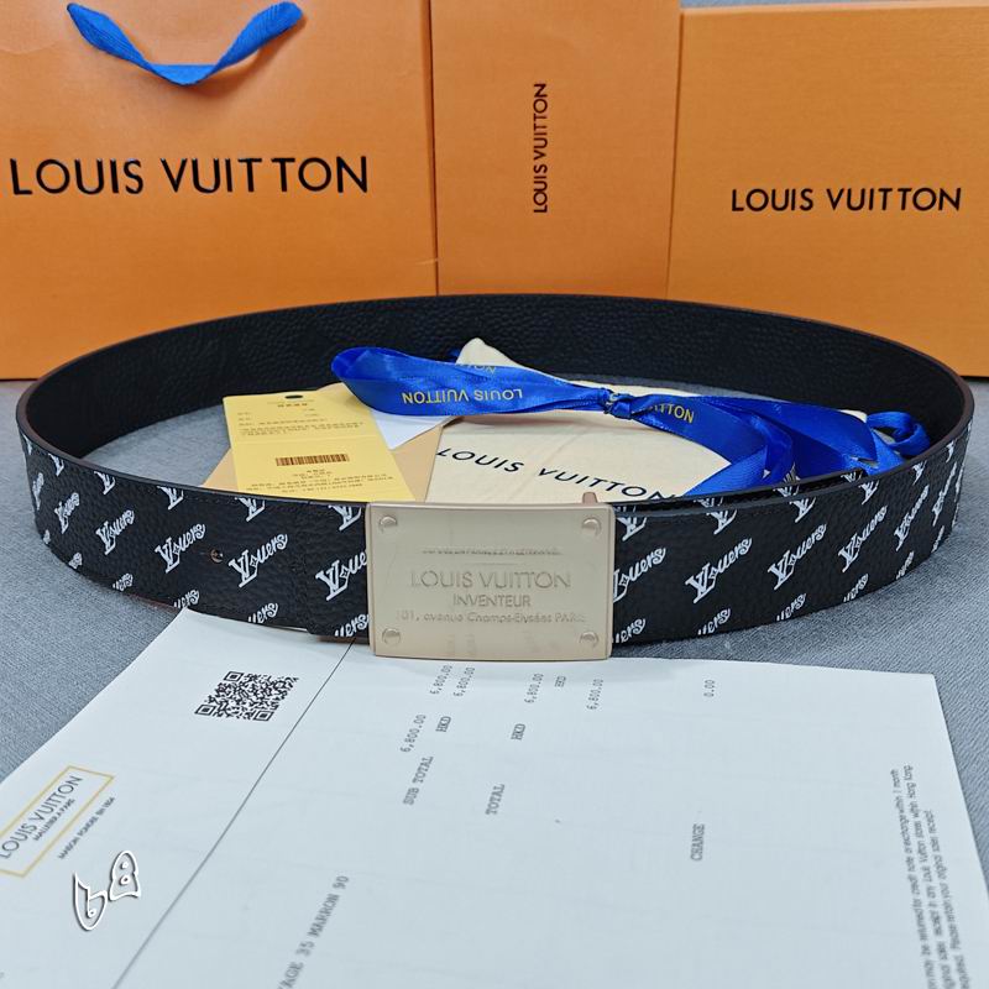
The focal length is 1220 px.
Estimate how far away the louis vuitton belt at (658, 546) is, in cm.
46.3
